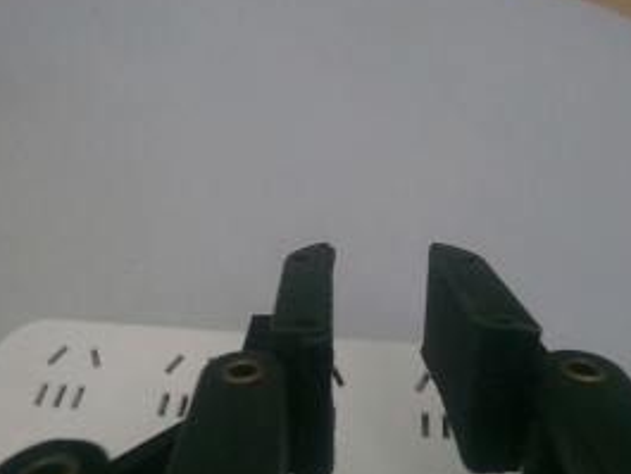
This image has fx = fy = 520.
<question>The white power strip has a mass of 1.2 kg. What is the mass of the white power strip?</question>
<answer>The mass of the white power strip is 1.2 kg.</answer>
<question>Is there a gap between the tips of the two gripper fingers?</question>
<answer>Yes, there is an open gap between the tips of the two gripper fingers.</answer>
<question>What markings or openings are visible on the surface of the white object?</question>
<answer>The white object has groups of narrow dark slots, some slanted and some nearly parallel.</answer>
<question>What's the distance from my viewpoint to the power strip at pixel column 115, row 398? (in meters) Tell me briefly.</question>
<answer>0.169 m from the camera.</answer>
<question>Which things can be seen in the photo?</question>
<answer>The photo shows a dark two-fingered gripper, a white power strip with socket slots, and a plain greyish surface.</answer>
